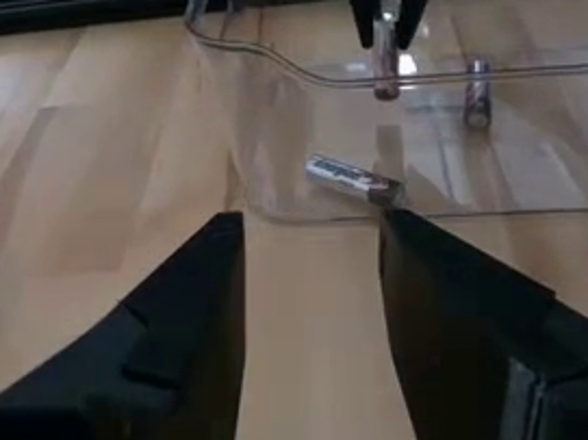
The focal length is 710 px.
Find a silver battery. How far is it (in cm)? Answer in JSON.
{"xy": [333, 174], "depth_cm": 32.7}
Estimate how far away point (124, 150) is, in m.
0.421
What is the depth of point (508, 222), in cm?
32.4
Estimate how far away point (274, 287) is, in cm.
31.4
